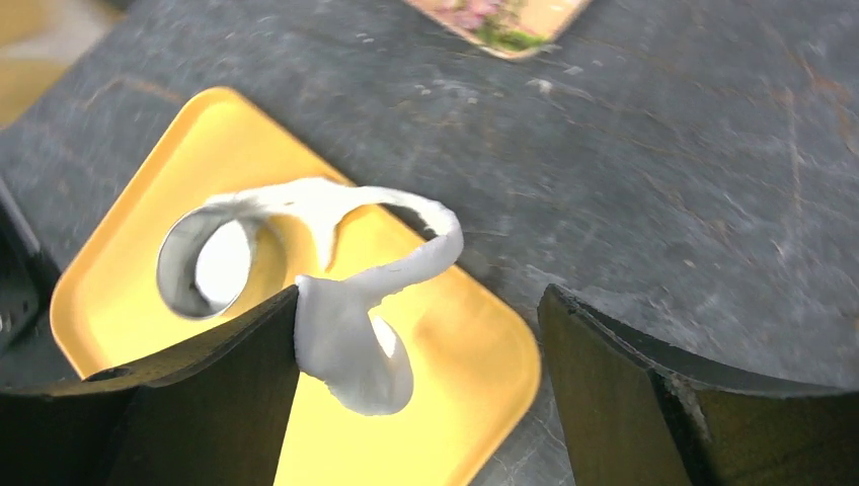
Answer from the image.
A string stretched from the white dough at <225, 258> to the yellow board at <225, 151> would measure 84 mm.
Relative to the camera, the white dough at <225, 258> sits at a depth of 275 mm.
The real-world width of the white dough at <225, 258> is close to 44 mm.
